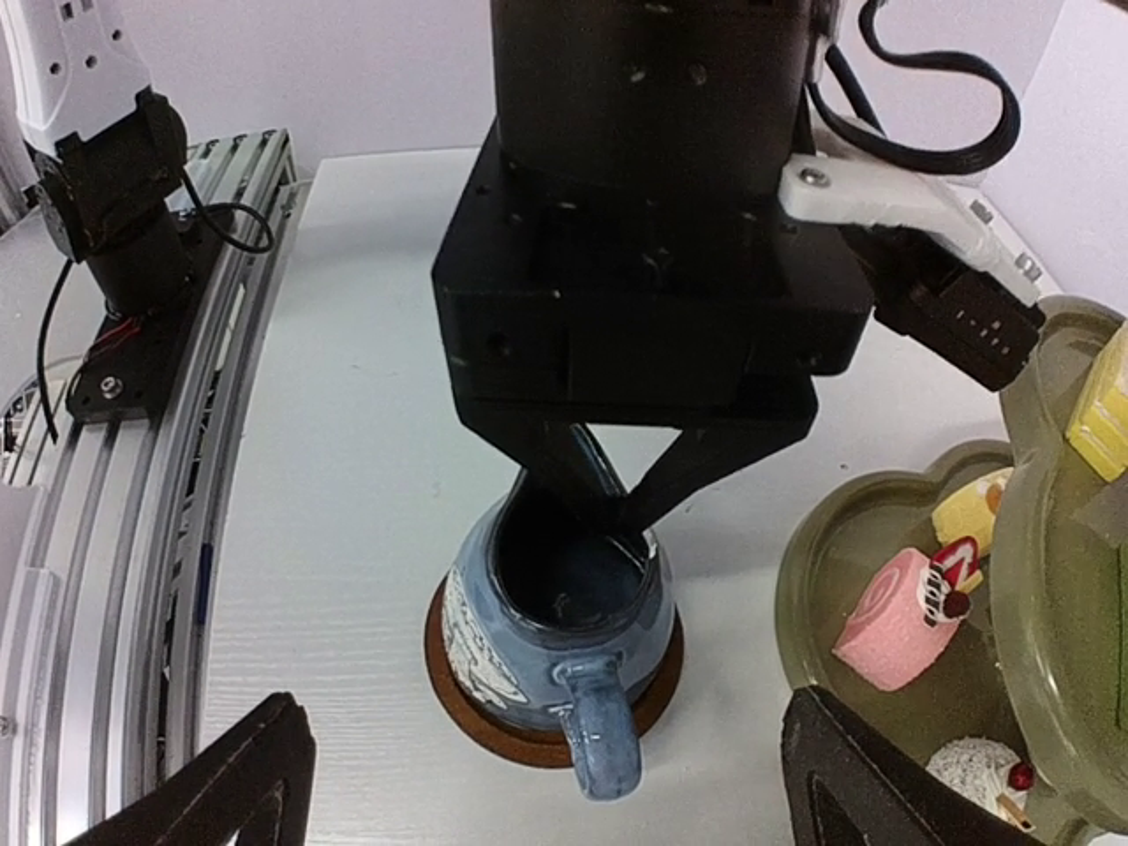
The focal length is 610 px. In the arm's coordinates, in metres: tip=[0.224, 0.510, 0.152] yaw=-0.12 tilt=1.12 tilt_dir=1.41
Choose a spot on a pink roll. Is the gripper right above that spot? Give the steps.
Pink roll: at (887, 642)
Going straight down, the gripper lands at: (521, 786)
Error right in the picture ~ 0.151 m
Error up in the picture ~ 0.042 m
Picture right, in the arm's axes = (cos(yaw), sin(yaw)) = (cos(-0.12), sin(-0.12)) = (0.993, -0.120)
Picture up, in the arm's axes = (-sin(yaw), cos(yaw)) = (0.120, 0.993)
Move = error right * picture right + error up * picture up = 0.151 * (0.993, -0.120) + 0.042 * (0.120, 0.993) = (0.155, 0.024) m
Goal = tip + move = (0.224, 0.510) + (0.155, 0.024) = (0.379, 0.534) m
Length of the move = sqrt(0.155**2 + 0.024**2) = 0.157 m
Lined up (within 0.02 m)? 0.157 >= 0.02, so no
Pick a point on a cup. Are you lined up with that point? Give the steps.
Cup: at (522, 656)
Going straight down, the gripper lands at: (521, 786)
Error right in the picture ~ -0.002 m
Error up in the picture ~ 0.034 m
Picture right, in the arm's axes = (cos(yaw), sin(yaw)) = (cos(-0.12), sin(-0.12)) = (0.993, -0.120)
Picture up, in the arm's axes = (-sin(yaw), cos(yaw)) = (0.120, 0.993)
Move = error right * picture right + error up * picture up = -0.002 * (0.993, -0.120) + 0.034 * (0.120, 0.993) = (0.002, 0.034) m
Goal = tip + move = (0.224, 0.510) + (0.002, 0.034) = (0.226, 0.544) m
Length of the move = sqrt(0.002**2 + 0.034**2) = 0.034 m
Lined up (within 0.02 m)? 0.034 >= 0.02, so no
